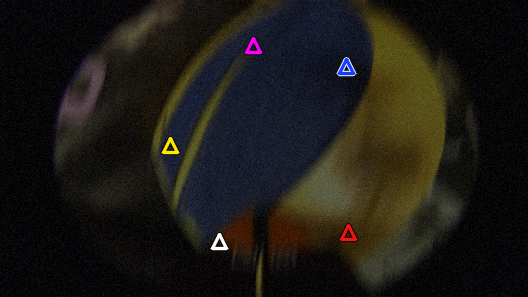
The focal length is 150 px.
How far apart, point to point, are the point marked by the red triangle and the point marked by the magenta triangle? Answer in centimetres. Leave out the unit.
34.8
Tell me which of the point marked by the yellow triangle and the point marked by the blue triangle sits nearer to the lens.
point marked by the blue triangle
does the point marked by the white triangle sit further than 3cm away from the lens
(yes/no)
Yes
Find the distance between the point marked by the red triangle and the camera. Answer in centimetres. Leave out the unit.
8.6
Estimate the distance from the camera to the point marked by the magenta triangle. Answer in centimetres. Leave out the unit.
21.3
